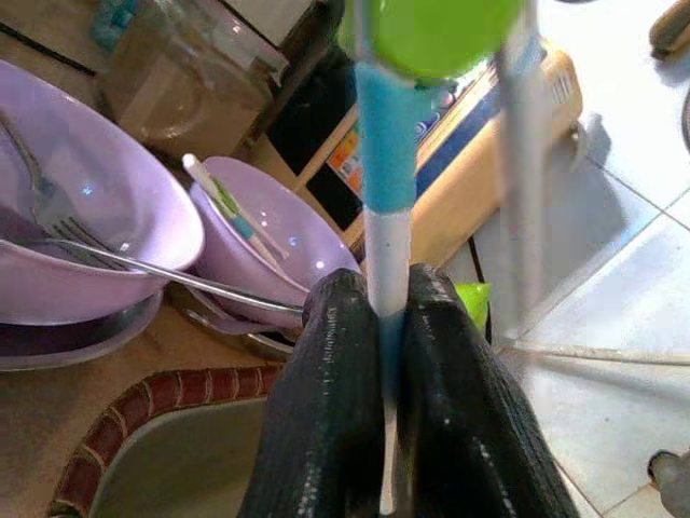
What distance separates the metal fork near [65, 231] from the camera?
0.206 m
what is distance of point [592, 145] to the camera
0.441 m
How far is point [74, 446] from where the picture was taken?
0.162 m
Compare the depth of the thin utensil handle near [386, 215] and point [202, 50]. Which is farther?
Point [202, 50]
